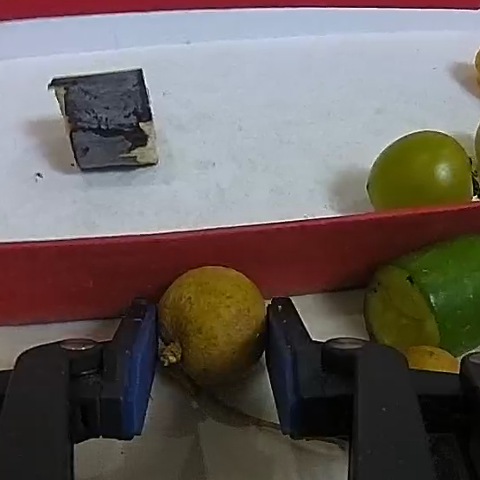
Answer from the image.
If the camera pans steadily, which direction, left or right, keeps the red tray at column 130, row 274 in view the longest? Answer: left
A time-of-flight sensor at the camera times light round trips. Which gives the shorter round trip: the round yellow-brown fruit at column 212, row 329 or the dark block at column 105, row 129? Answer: the round yellow-brown fruit
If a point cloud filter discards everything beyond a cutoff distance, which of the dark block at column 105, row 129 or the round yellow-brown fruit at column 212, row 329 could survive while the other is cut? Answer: the round yellow-brown fruit
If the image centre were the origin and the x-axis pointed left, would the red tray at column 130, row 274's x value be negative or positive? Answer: positive
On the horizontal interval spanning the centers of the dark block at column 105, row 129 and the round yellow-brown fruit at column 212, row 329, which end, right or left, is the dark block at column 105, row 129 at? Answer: left
